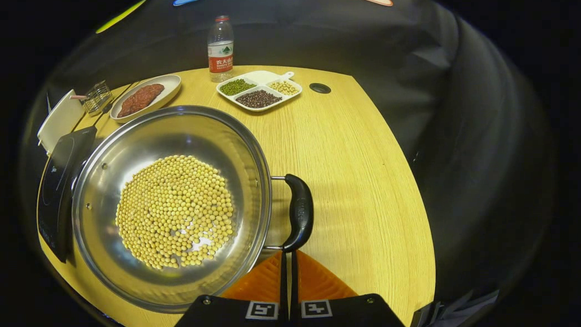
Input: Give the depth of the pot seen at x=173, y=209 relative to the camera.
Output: Approx. 6.9 inches
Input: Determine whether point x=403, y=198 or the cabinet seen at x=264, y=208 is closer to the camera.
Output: I don't see any cabinet in this image.
